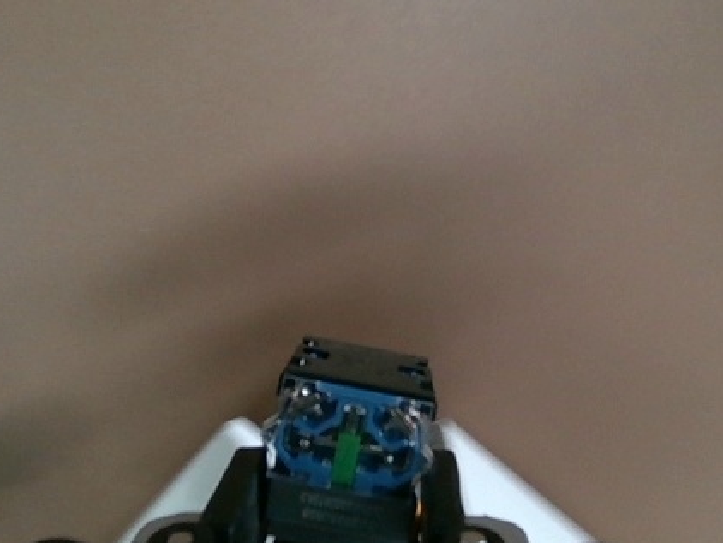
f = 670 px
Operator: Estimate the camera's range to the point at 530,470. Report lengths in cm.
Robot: 46.0
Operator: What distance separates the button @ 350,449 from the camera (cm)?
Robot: 14.3
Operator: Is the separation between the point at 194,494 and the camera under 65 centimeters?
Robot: Yes
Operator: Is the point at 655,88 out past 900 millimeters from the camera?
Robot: No
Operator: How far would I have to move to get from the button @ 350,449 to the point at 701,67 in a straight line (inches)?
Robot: 14.0
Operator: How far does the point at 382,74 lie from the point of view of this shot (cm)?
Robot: 39.0
